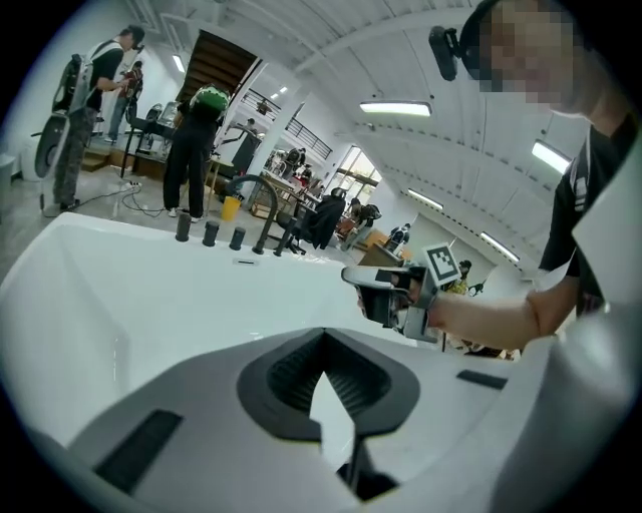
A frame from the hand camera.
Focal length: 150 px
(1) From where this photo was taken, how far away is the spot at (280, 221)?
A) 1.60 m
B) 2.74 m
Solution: A) 1.60 m
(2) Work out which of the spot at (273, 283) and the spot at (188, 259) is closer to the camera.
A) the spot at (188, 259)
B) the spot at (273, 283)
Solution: A) the spot at (188, 259)
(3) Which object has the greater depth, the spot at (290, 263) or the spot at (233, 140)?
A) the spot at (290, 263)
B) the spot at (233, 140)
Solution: B) the spot at (233, 140)
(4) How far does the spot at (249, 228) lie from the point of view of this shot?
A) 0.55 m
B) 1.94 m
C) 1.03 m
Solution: B) 1.94 m
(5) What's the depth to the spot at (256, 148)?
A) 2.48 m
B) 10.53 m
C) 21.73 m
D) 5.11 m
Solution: A) 2.48 m
